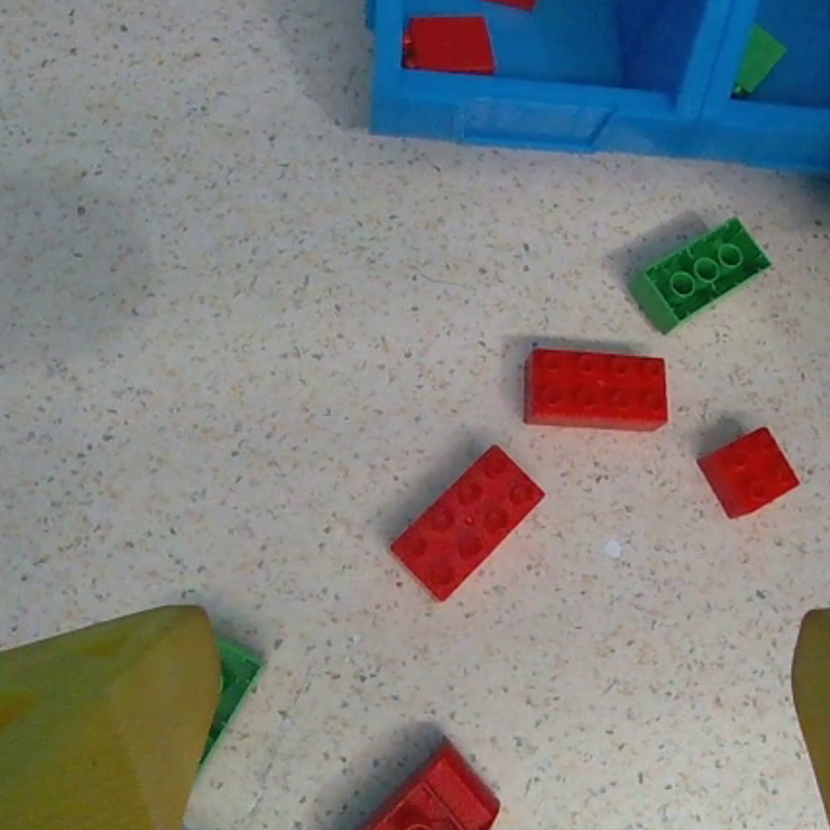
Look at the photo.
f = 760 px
<question>If the wrist rolled 180 degrees so the camera is upside down, would the green brick located at (712,266) show up to the right or left of the red lego located at (575,387)?</question>
<answer>left</answer>
<question>Once the photo is flipped left to right, which side of the frame holds the red lego located at (575,387), left or right?</question>
<answer>left</answer>
